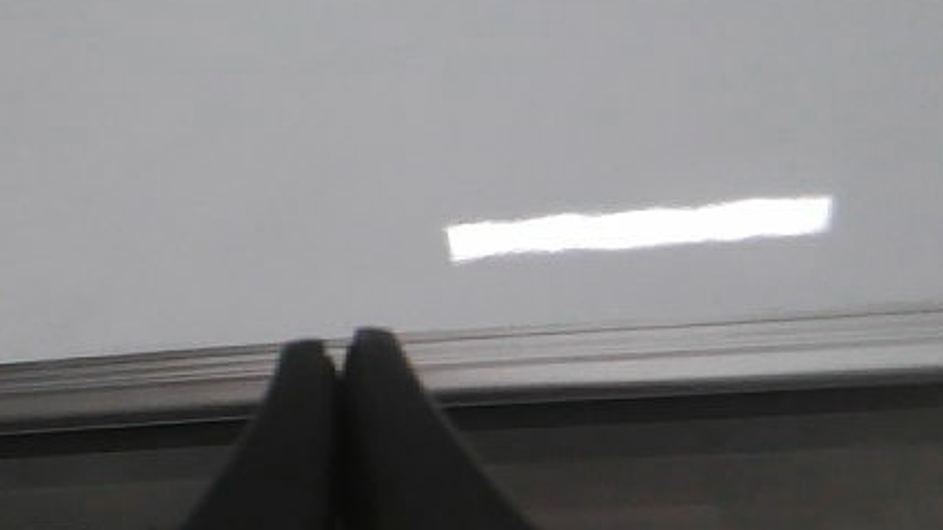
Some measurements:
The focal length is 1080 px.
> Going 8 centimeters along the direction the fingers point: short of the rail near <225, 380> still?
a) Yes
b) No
a) Yes
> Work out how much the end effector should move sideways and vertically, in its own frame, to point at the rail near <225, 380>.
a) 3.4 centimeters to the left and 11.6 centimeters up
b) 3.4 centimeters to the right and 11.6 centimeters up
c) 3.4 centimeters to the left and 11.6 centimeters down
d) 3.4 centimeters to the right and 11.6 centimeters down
c) 3.4 centimeters to the left and 11.6 centimeters down
